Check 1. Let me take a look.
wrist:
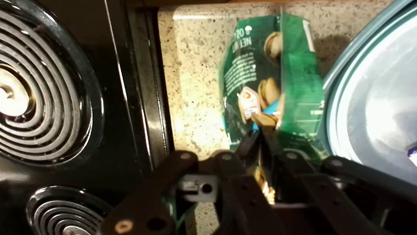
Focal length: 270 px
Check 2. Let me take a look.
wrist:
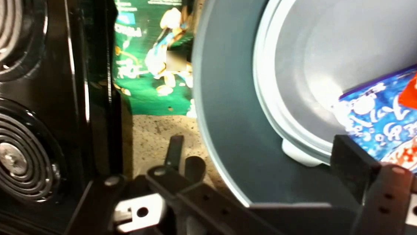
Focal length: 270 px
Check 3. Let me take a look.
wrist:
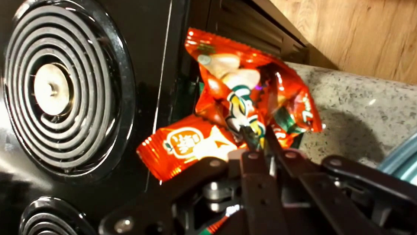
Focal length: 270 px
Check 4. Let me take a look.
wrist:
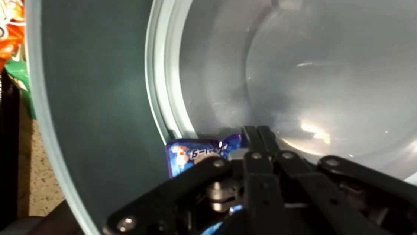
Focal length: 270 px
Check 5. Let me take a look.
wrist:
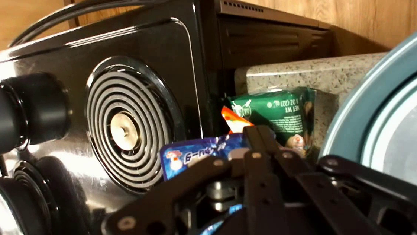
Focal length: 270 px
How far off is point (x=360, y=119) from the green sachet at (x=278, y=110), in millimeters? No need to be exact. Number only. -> 96
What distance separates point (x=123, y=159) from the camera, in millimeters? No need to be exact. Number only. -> 448
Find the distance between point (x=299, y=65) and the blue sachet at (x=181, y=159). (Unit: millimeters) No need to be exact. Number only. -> 222
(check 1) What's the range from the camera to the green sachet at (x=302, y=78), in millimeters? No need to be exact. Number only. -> 158
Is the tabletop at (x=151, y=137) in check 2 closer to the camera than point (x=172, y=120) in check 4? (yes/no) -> no
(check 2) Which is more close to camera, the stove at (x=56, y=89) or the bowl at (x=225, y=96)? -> bowl
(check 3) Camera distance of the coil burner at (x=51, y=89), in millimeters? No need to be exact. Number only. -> 317
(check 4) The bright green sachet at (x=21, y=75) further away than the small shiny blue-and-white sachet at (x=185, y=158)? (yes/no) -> yes
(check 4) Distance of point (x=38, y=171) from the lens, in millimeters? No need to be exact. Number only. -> 311
